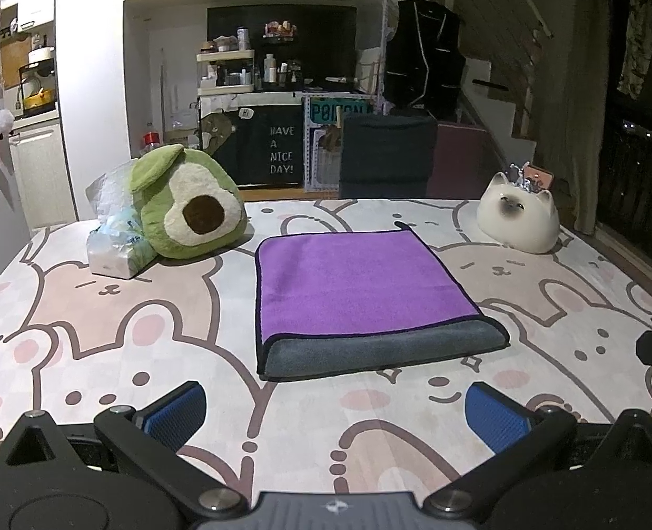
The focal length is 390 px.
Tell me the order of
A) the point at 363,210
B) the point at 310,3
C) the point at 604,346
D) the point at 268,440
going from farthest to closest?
the point at 310,3, the point at 363,210, the point at 604,346, the point at 268,440

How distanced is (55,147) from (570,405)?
260.9 cm

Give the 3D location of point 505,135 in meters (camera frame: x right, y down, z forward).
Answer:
(1.185, -0.881, 2.337)

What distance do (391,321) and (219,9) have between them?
2444 millimetres

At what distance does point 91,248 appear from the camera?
0.536 metres

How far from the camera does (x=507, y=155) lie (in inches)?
95.02

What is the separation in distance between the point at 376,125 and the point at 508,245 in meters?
0.840

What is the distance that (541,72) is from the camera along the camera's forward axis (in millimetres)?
2279

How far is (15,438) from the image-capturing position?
68 millimetres

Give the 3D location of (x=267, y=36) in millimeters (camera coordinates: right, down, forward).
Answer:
(-343, -1335, 1994)

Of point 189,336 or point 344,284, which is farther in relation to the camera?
point 344,284

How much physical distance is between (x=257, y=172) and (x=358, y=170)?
1.056 metres

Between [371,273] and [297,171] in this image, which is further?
[297,171]

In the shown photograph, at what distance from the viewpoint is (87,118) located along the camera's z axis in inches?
73.11

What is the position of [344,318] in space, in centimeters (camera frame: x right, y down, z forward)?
(2.3, 6.6, 48.3)

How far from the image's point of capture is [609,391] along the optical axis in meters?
0.372

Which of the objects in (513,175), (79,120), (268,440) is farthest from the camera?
(79,120)

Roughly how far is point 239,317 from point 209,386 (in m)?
0.121

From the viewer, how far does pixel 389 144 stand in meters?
1.420

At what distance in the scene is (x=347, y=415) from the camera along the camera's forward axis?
0.357 meters

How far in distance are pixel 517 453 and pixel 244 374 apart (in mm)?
364

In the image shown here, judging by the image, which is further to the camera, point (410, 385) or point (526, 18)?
point (526, 18)

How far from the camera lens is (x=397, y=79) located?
2.035 metres
